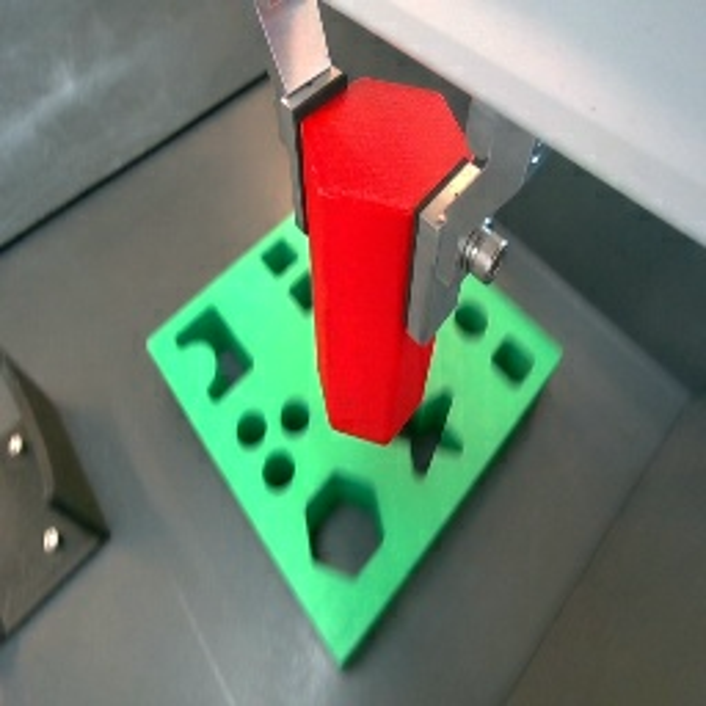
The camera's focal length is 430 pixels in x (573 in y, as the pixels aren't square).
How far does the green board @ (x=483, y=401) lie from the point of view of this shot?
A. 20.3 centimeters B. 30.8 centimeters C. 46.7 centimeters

B

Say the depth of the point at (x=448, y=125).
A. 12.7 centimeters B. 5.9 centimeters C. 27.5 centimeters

A

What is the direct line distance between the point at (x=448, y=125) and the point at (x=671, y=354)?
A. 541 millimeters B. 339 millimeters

B

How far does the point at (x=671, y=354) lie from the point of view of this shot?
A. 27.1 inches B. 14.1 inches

B

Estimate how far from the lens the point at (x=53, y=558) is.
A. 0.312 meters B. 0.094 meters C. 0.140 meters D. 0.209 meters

A

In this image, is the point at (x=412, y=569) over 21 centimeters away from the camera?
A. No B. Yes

B

